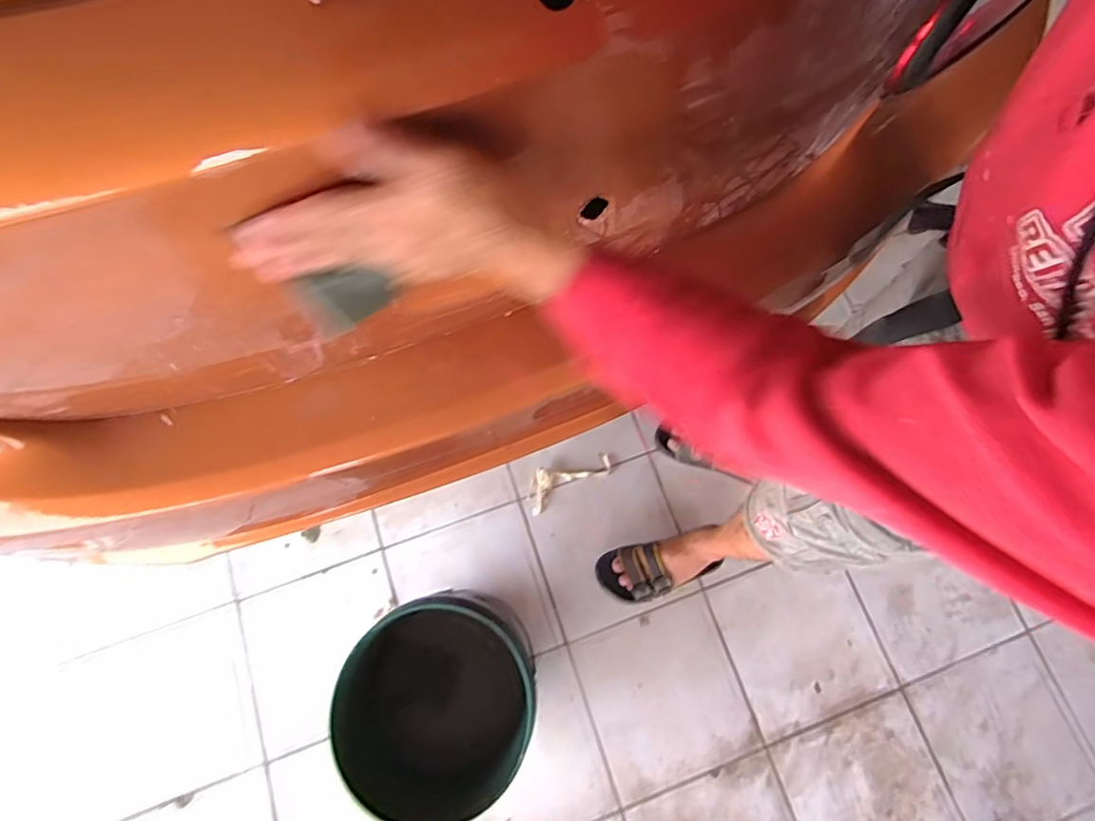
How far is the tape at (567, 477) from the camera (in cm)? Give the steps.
Endpoints: (531, 509), (614, 460)
Physical span ≈ 20.8 cm
Span in pixels = sqrt((614 - 531)^2 + (509 - 460)^2) = 96 px
Focal length ≈ 570 px
Depth = focal length * physical span / span in pixels = 570 * 20.8 / 96 = 123.5 cm
